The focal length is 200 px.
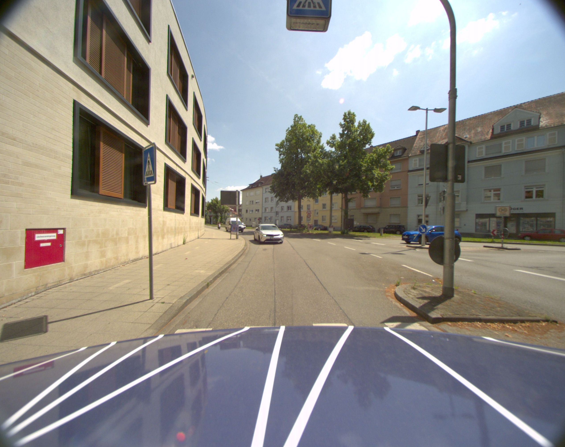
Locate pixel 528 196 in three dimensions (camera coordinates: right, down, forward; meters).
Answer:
(34.42, -3.75, 28.15)

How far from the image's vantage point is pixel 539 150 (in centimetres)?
2438

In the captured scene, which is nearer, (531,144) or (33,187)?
(33,187)

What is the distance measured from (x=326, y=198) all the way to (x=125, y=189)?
1730 inches

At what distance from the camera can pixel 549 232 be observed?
70.2ft

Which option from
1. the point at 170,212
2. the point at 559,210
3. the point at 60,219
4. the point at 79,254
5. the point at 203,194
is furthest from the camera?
the point at 559,210

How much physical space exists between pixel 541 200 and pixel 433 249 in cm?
3533

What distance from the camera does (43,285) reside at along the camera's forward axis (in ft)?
12.9

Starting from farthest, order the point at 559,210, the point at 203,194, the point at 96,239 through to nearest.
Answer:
the point at 559,210
the point at 203,194
the point at 96,239

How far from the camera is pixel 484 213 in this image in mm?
28174

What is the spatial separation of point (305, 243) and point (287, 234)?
33.1 ft

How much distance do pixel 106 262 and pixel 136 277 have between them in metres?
0.94

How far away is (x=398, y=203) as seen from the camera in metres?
36.3

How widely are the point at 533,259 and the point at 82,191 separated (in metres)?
17.5

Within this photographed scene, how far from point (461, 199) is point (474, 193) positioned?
181 cm

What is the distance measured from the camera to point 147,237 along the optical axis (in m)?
7.59

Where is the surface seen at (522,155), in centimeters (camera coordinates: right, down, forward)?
(3049, -863, 2552)

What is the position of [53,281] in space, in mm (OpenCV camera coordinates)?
(-4634, 1169, 4112)

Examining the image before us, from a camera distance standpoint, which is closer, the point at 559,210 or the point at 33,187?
the point at 33,187

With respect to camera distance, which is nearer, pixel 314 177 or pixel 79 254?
pixel 79 254

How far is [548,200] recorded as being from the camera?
2407cm

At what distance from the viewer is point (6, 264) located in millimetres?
3340

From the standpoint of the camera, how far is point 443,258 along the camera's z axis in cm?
391
